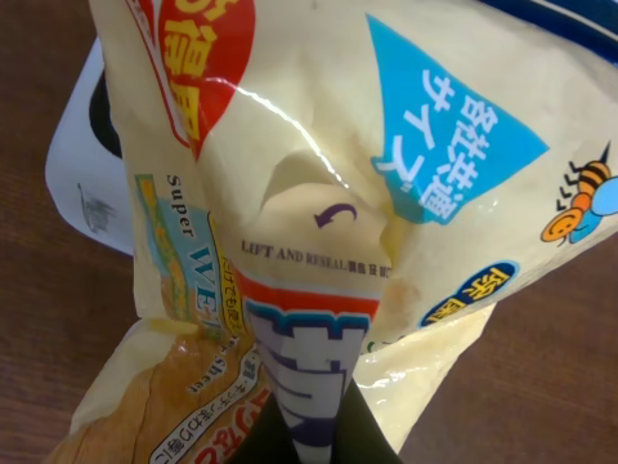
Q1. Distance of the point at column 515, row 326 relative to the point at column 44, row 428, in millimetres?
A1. ~252 mm

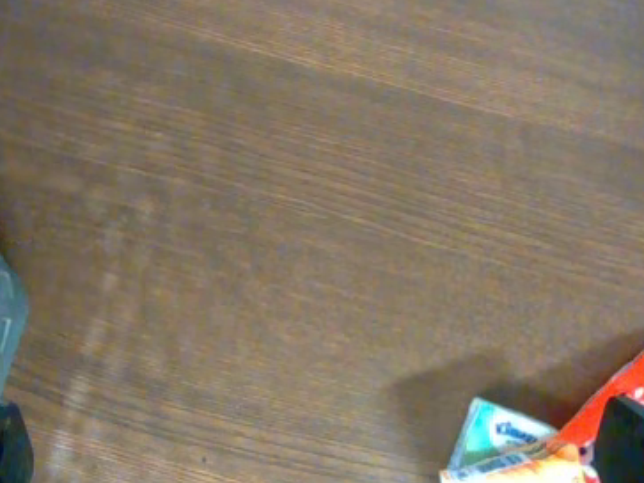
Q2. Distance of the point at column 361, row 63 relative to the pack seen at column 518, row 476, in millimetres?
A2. ~288 mm

